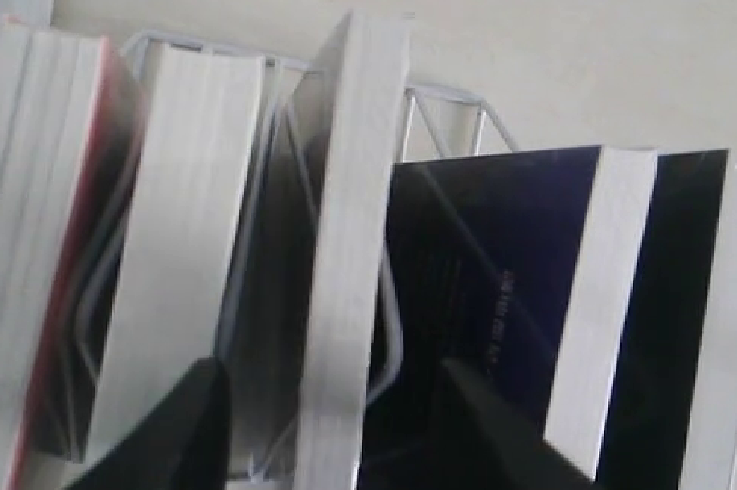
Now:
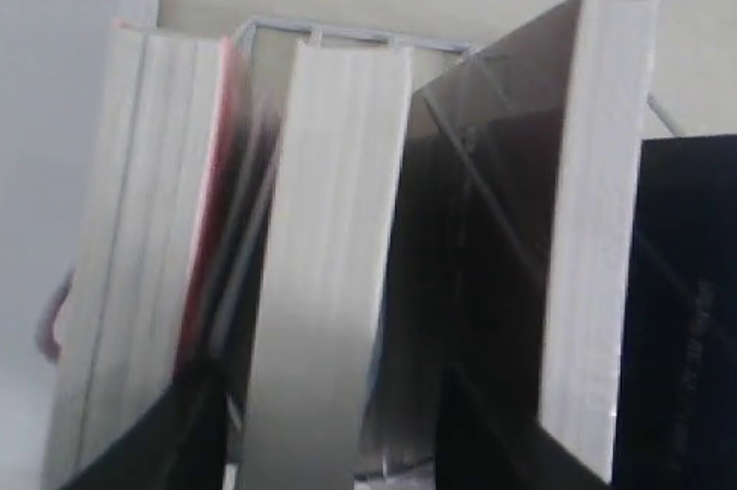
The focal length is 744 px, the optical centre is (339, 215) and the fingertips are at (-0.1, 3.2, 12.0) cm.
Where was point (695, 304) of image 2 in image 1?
[500, 290]
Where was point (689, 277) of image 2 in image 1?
[497, 268]
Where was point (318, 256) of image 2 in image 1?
[173, 234]
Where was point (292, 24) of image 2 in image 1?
[183, 40]
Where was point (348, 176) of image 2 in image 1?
[204, 164]
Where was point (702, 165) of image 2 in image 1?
[505, 175]
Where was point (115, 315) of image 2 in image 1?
out of view
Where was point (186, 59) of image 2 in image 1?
[68, 55]
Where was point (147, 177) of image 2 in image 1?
[26, 159]
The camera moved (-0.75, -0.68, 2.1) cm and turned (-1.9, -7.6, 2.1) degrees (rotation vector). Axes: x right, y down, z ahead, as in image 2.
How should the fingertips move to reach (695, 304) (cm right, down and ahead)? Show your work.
In image 1: (500, 290)
Lens distortion: small
With the camera's turn undone = (500, 290) rotated by (1.9, 7.6, -2.1) degrees = (609, 260)
Shift in x = 609 - 695 = -86 px
Pixels from centre = 609 - 339 = 270 px
Depth = (focal length · move right - pixels from centre · move ahead) / shift = (744 · (-0.75) - 270 · 2.1) / (-86) = (-558 - 567) / (-86) = -1125 / (-86) = 13.1 cm
Right of the camera = (x - centre x) · depth / focal length = (695 - 339) · 13.1 / 744 = 6.3 cm
Down from the camera = (y - centre y) · depth / focal length = (304 - 215) · 13.1 / 744 = 1.6 cm
From the fingertips = (right, down, depth) - fingertips = (6.3, 1.6, 13.1) - (-0.1, 3.2, 12.0) = (6.4, -1.6, 1.1) cm
Between the fingers? no
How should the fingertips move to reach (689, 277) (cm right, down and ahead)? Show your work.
In image 1: (497, 268)
Lens distortion: small
With the camera's turn undone = (497, 268) rotated by (1.9, 7.6, -2.1) degrees = (605, 237)
Shift in x = 605 - 689 = -84 px
Pixels from centre = 605 - 339 = 266 px
Depth = (focal length · move right - pixels from centre · move ahead) / shift = (744 · (-0.75) - 266 · 2.1) / (-84) = (-558 - 558.6) / (-84) = -1116.6 / (-84) = 13.3 cm
Right of the camera = (x - centre x) · depth / focal length = (689 - 339) · 13.3 / 744 = 6.3 cm
Down from the camera = (y - centre y) · depth / focal length = (277 - 215) · 13.3 / 744 = 1.1 cm
From the fingertips = (right, down, depth) - fingertips = (6.3, 1.1, 13.3) - (-0.1, 3.2, 12.0) = (6.4, -2.1, 1.3) cm
Between the fingers? no
